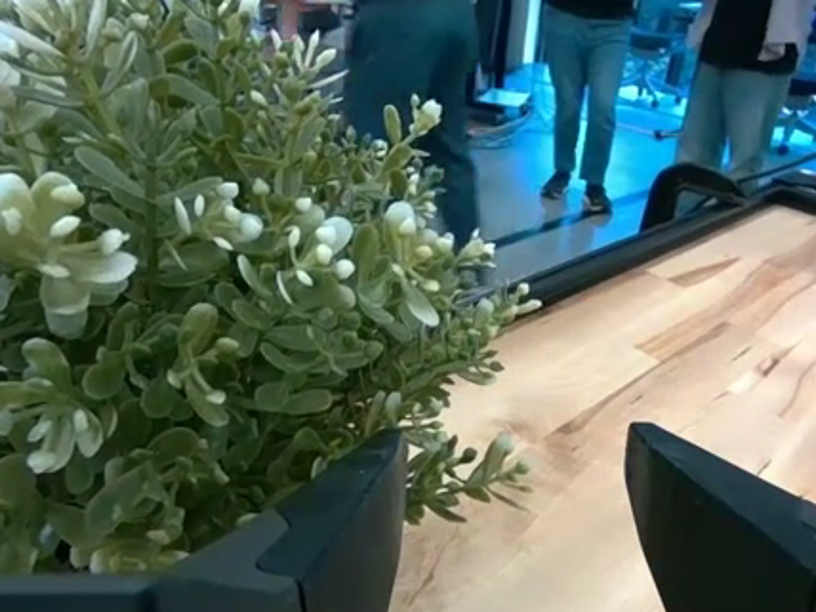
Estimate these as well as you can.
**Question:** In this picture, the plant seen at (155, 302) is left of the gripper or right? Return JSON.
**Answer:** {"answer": "left"}

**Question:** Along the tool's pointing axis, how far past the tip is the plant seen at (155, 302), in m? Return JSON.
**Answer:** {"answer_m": 0.013}

